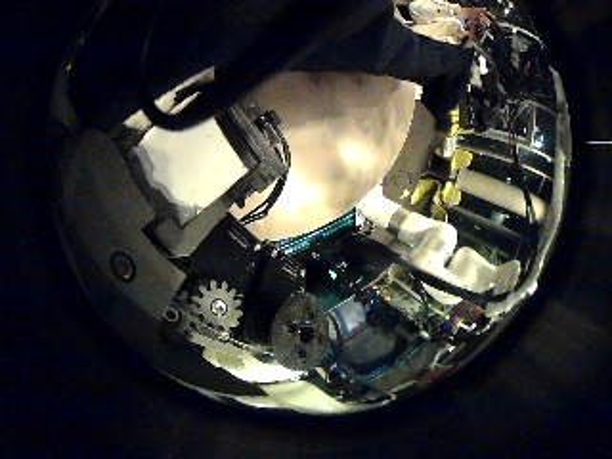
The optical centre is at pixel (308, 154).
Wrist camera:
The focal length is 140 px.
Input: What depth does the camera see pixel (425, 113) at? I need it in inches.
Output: Looks like 75.0 in.
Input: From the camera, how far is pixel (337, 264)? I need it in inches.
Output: Looks like 13.0 in.
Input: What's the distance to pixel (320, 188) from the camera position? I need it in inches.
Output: 12.0 in or so.
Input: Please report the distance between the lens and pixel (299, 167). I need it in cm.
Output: I'd say 27.3 cm.
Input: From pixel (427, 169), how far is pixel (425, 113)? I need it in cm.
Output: My estimate is 117.0 cm.
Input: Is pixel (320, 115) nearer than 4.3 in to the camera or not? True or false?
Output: False
